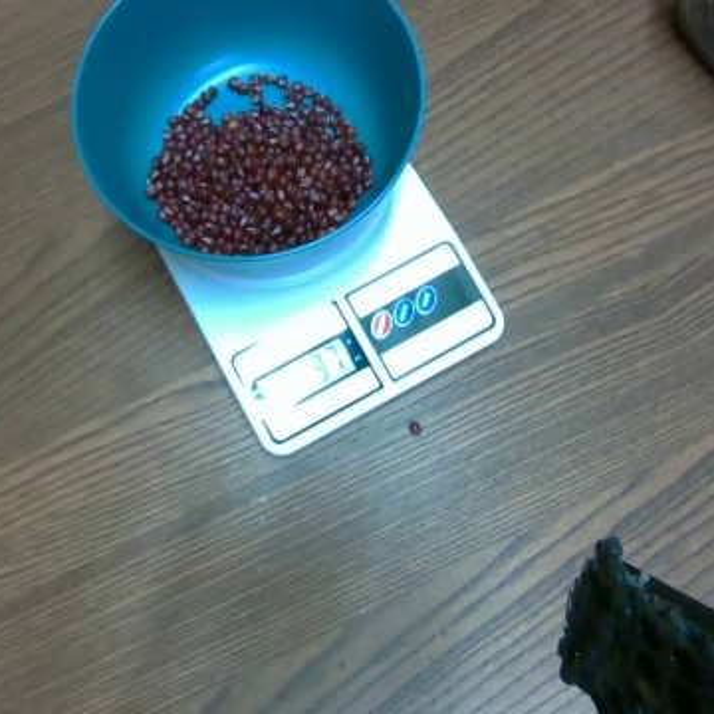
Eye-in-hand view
Tell me how to nudge the arm so it's aiming right at the blue bowl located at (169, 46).
left by 0.059 m, up by 0.071 m
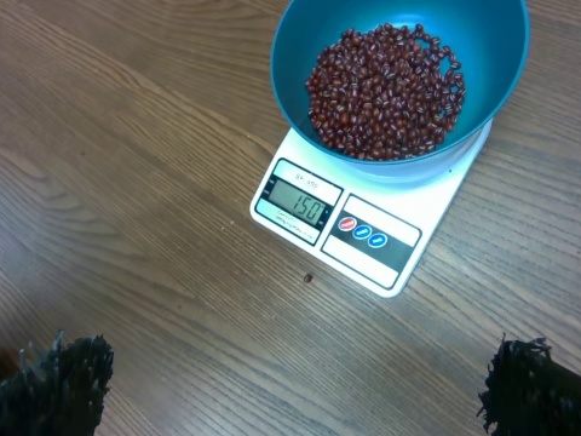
Tell me how to nudge the arm so it's aiming right at the blue bowl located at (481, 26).
right by 0.127 m, up by 0.080 m
